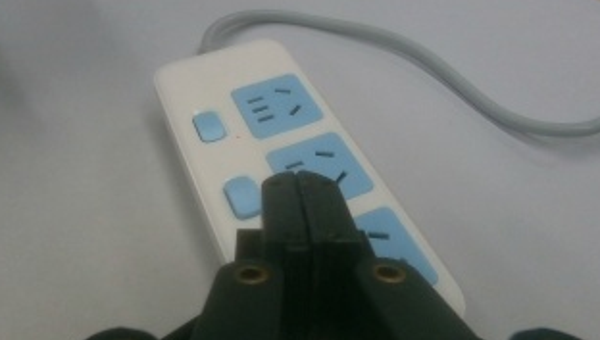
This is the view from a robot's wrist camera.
how far away is the blue switch button near column 243, row 196 from the camera in this shot
A rough figure will do. The camera is 162 mm from the blue switch button near column 243, row 196.
Which one's further back, the surface at column 4, row 156 or the surface at column 43, row 287? The surface at column 4, row 156 is deeper.
camera-to-surface at column 506, row 277 minus camera-to-surface at column 350, row 308? A rough figure will do. The surface at column 506, row 277 sits 109 mm further back.
Can you tell how far the surface at column 312, row 227 is from the camera? A rough figure will do. Looks like 85 mm.
Estimate how far from the lens the surface at column 429, row 291 is. A rough figure will do. The depth is 68 mm.
Tell me the distance from the camera to the surface at column 91, row 200. A rough figure will do. 189 mm, roughly.
Give the 3D distance separating the surface at column 4, row 156 and the blue switch button near column 243, row 196. A rough figure will do. Straight line: 135 mm.
